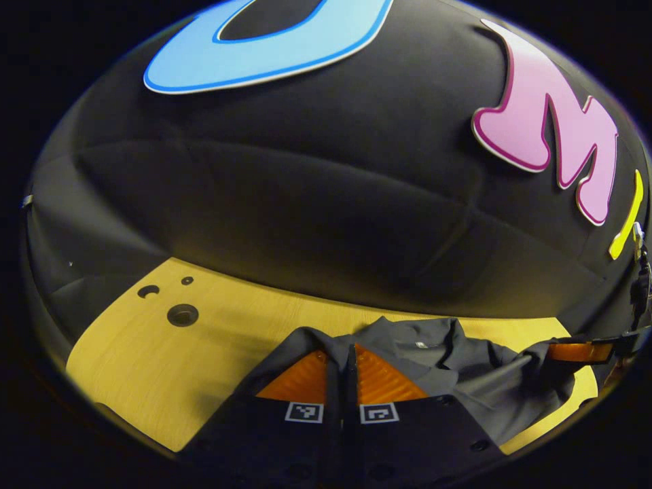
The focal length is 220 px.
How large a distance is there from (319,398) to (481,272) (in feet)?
0.96

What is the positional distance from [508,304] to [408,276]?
0.26 m

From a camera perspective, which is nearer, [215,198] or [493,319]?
[215,198]

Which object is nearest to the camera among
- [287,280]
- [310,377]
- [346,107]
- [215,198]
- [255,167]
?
[310,377]

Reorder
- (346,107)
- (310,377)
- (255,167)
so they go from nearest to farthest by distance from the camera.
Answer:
(310,377) → (346,107) → (255,167)

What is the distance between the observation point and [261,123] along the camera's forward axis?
169 mm

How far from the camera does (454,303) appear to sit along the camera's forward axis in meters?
0.32

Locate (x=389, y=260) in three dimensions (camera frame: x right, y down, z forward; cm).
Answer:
(8.0, 2.3, 26.5)

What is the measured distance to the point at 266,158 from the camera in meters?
0.19

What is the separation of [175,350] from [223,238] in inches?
7.63

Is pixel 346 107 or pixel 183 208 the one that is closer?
pixel 346 107

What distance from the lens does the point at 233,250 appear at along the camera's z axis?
0.30m

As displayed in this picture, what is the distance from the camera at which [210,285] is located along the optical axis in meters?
0.35

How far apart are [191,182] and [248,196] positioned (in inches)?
3.31

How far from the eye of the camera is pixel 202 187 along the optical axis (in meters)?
0.23

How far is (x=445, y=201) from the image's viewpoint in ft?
0.65

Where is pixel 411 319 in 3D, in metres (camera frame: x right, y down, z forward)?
(0.153, 0.153, 0.347)

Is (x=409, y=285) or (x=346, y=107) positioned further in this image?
(x=409, y=285)

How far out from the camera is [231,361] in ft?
0.72

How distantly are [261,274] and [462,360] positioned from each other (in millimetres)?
369

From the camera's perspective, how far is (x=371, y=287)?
1.012 ft

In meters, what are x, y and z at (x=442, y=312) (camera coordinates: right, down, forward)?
(0.211, 0.140, 0.339)

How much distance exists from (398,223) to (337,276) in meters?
0.12
